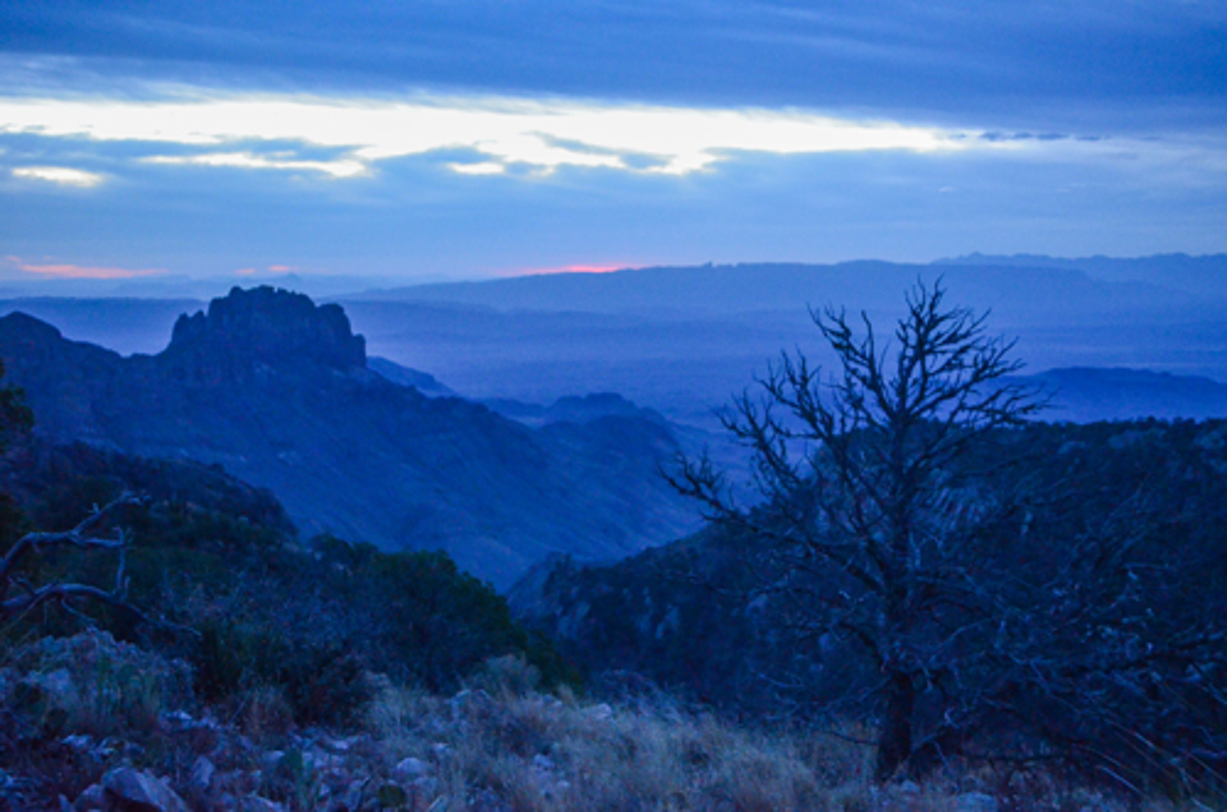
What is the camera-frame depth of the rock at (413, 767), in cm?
518.8
